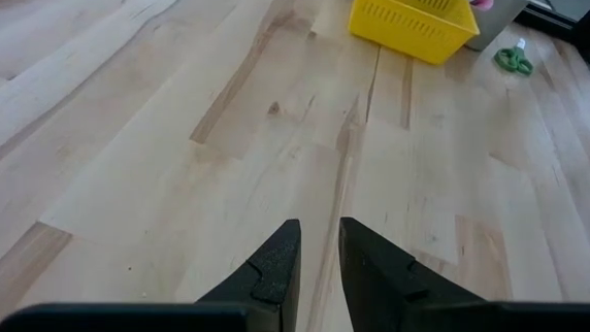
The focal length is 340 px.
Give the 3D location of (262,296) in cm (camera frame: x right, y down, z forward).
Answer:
(-0.6, 2.3, 5.9)

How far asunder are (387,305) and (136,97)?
25.0 centimetres

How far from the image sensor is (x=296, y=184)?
0.248 m

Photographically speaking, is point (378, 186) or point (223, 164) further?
point (378, 186)

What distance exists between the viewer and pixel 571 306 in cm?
3.5

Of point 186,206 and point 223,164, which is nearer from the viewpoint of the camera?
point 186,206

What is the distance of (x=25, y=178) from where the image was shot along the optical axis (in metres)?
0.194

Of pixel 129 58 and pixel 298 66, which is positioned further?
pixel 298 66

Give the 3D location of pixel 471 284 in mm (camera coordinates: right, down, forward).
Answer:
(126, 84, 236)

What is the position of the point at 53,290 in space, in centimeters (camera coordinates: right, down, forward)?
(-12.2, 6.3, 16.4)

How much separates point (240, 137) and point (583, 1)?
0.818 m

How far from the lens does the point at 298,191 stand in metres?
0.245

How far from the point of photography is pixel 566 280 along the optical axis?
10.35 inches

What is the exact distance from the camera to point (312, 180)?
254 mm

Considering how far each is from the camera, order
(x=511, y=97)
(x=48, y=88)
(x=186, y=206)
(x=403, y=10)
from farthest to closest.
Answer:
(x=511, y=97), (x=403, y=10), (x=48, y=88), (x=186, y=206)

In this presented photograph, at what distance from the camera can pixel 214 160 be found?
240mm

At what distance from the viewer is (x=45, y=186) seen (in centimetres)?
19.5

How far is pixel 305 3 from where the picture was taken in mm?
431

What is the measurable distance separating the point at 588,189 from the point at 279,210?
340mm

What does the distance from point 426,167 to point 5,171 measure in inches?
12.13

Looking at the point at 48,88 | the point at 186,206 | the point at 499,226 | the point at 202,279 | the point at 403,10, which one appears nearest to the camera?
the point at 202,279

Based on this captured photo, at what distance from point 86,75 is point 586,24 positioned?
0.789 metres

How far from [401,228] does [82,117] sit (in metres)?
0.244
